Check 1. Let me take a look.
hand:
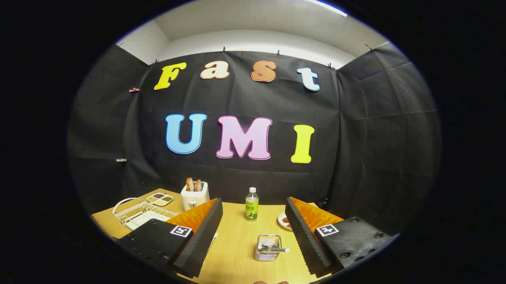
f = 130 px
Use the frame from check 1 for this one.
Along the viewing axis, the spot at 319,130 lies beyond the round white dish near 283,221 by thirty-five centimetres.
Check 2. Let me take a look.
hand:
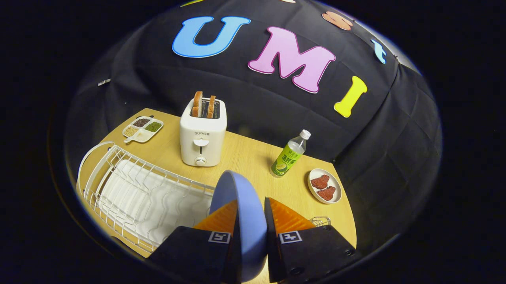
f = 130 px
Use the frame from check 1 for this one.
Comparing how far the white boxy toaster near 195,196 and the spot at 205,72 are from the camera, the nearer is the white boxy toaster near 195,196.
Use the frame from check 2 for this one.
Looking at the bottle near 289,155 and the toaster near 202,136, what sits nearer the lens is the toaster.
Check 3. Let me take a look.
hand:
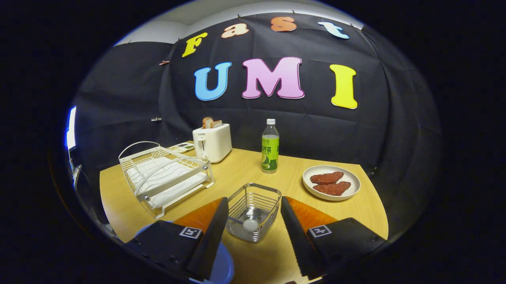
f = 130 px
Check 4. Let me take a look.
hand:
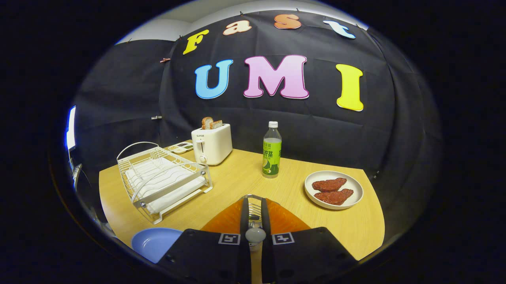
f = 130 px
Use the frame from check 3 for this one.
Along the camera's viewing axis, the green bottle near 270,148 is forty-two centimetres out.
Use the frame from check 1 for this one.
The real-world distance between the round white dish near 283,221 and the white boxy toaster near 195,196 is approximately forty-three centimetres.
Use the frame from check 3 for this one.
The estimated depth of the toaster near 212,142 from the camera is forty-nine centimetres.
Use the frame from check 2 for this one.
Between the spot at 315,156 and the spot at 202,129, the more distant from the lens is the spot at 315,156.
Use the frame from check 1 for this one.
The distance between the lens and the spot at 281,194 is eighty-three centimetres.
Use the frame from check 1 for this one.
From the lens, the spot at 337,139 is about eighty-eight centimetres away.
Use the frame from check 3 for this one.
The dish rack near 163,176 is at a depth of thirty-eight centimetres.
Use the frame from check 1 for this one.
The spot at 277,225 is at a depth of forty-nine centimetres.
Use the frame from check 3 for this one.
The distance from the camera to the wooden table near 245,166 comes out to fifty-two centimetres.
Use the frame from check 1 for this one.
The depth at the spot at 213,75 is seventy-eight centimetres.
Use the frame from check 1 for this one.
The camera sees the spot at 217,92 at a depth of seventy-nine centimetres.
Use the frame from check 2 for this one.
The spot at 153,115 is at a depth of forty-four centimetres.
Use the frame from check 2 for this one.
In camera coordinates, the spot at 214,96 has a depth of thirty-seven centimetres.
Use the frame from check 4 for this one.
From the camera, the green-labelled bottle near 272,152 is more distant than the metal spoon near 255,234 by thirty-two centimetres.
